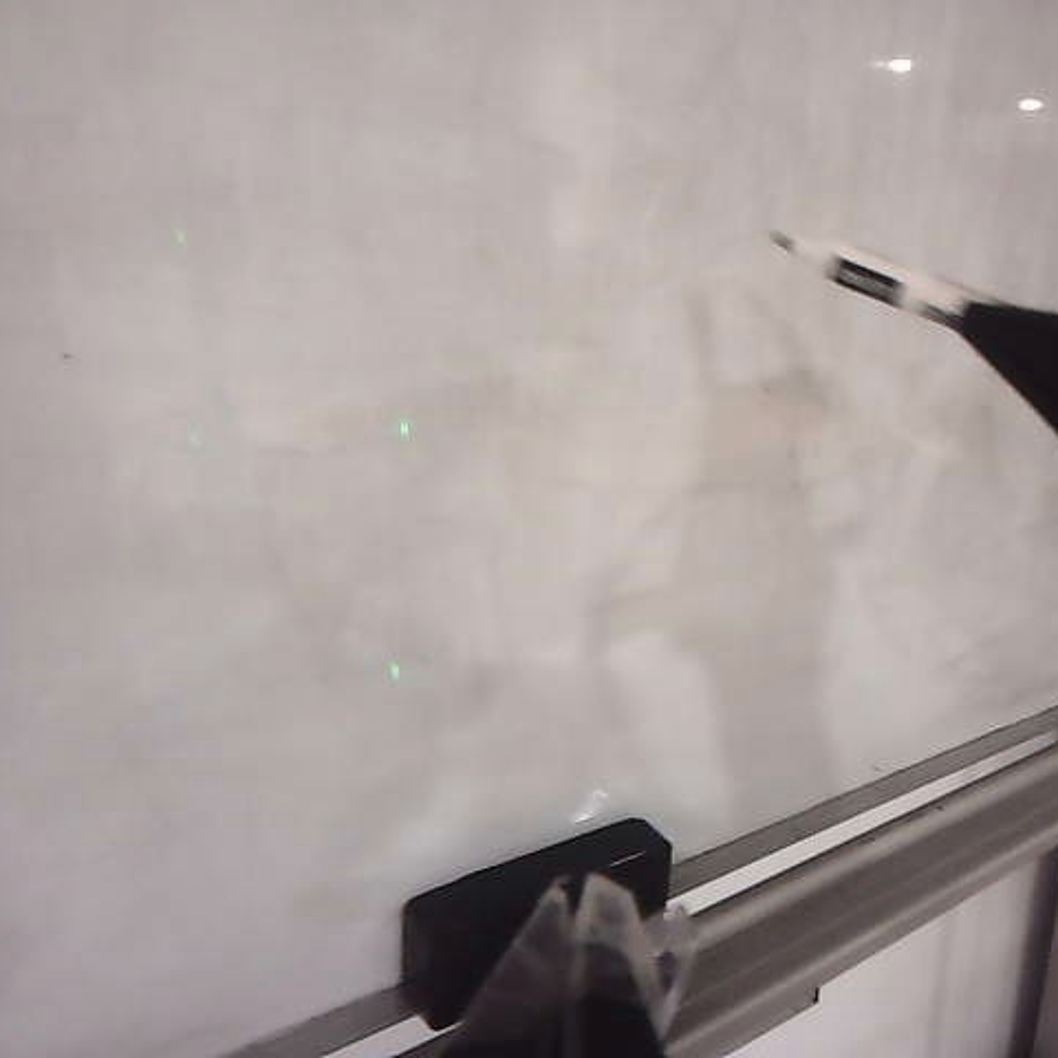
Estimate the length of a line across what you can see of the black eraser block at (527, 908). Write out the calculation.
Actual span ≈ 12.9 cm
Edges: (402, 977), (661, 836)
Apparent span = sqrt((661 - 402)^2 + (977 - 836)^2) = 295 px
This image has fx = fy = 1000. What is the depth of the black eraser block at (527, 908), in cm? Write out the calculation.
Depth = focal length * actual span / apparent span = 1000 * 12.9 / 295 = 43.7 cm
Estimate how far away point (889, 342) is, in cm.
51.6
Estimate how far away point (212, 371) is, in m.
0.315
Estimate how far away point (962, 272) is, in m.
0.539
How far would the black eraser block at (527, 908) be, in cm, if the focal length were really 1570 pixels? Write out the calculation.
Depth = focal length * actual span / apparent span = 1570 * 12.9 / 295 = 68.7 cm
